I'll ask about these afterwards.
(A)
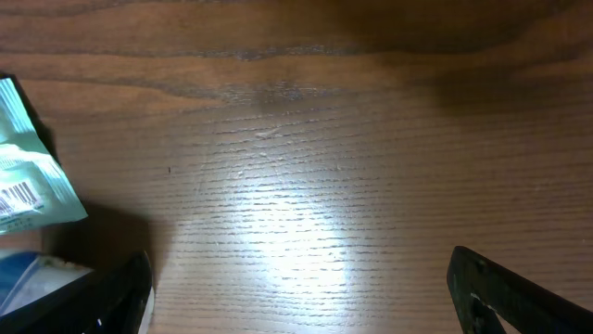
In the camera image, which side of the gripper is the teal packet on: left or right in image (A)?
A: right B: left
B
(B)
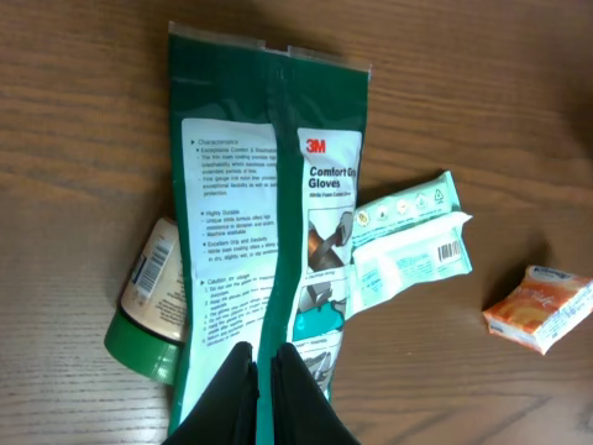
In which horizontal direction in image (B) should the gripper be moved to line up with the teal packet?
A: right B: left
A
